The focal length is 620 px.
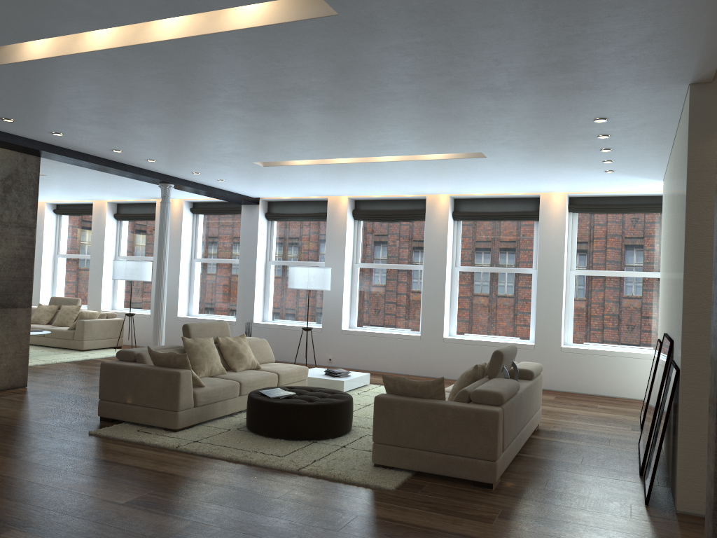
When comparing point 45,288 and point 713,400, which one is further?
point 45,288

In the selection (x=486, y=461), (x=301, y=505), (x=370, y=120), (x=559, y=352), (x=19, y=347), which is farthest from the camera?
(x=559, y=352)

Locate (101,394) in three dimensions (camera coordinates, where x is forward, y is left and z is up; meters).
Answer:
(6.17, 2.56, -1.25)

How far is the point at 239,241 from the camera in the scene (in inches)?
484

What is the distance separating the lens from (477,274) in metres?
10.3

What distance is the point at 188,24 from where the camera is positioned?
13.0ft

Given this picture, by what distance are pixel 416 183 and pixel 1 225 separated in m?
5.43

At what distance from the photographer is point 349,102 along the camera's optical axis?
5207 mm

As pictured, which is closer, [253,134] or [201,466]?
[201,466]

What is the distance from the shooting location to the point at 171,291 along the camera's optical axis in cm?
1244

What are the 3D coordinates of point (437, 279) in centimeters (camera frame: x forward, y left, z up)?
(1024, -130, -17)

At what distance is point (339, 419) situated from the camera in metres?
5.87

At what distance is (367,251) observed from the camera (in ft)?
36.6

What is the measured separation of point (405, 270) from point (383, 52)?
695cm

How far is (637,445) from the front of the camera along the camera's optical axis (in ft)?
20.3

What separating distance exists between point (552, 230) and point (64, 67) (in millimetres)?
7180

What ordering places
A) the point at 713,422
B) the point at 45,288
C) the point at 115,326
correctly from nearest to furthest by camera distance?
the point at 713,422
the point at 115,326
the point at 45,288

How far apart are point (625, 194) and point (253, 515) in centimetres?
755

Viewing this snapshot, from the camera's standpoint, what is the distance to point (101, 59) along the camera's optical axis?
14.6ft

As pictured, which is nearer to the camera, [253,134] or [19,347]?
[253,134]

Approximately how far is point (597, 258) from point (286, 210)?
18.4 ft

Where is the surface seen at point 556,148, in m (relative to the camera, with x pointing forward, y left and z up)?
(6.53, -2.08, 1.26)

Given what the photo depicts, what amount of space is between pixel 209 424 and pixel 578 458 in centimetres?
351
